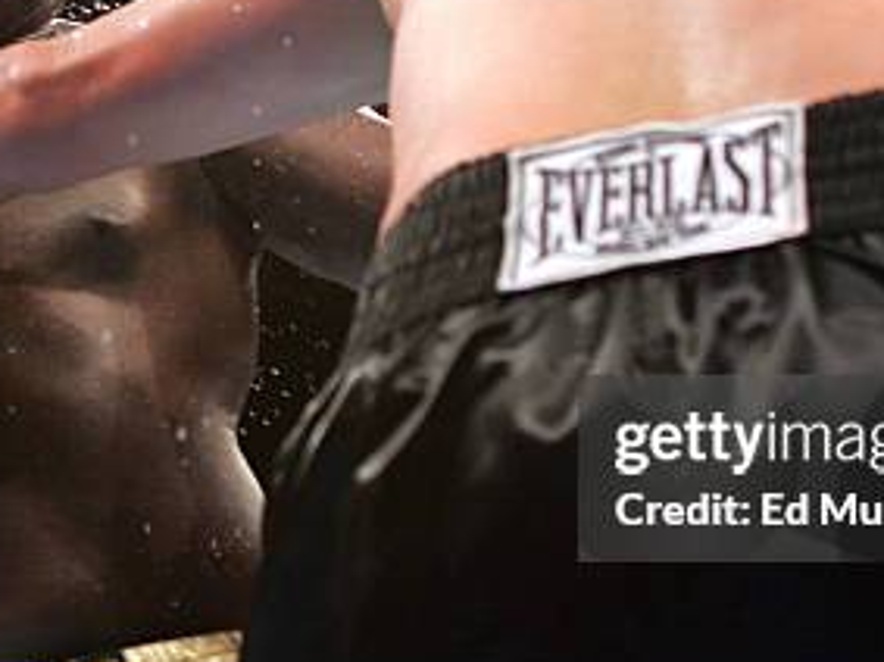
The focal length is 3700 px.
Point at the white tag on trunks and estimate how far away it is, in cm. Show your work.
Location: (654, 195)
Edges: (507, 229), (804, 160)
Span in the image = sqrt((804 - 507)^2 + (229 - 160)^2) = 305 px
Physical span ≈ 14.7 cm
Distance from the camera = focal length * physical span / span in the image = 3700 * 14.7 / 305 = 178.3 cm
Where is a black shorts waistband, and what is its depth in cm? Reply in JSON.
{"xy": [844, 195], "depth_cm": 175.7}
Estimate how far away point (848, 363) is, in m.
1.708
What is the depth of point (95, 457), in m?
2.574
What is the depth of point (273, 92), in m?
2.099
